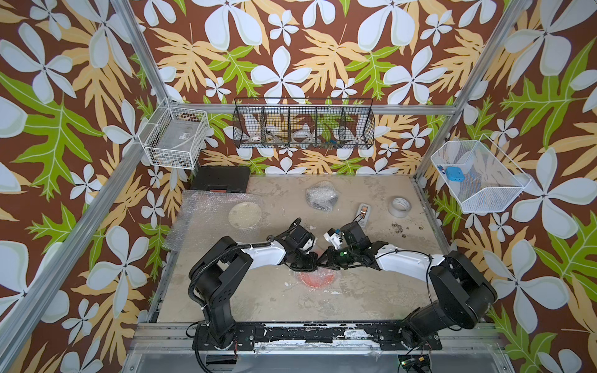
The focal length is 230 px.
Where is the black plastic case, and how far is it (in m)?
(227, 178), 1.210 m
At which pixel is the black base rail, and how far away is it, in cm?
(295, 336), 76.5 cm
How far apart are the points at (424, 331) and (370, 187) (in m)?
0.713
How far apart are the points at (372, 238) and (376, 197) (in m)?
0.242
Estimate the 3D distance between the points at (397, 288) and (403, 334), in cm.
20.9
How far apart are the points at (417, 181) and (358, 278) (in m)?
0.702
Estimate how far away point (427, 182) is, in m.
1.199
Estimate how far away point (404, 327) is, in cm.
67.7
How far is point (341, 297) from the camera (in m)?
0.845
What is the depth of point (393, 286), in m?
0.869
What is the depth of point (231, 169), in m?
1.208
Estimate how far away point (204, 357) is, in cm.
72.2
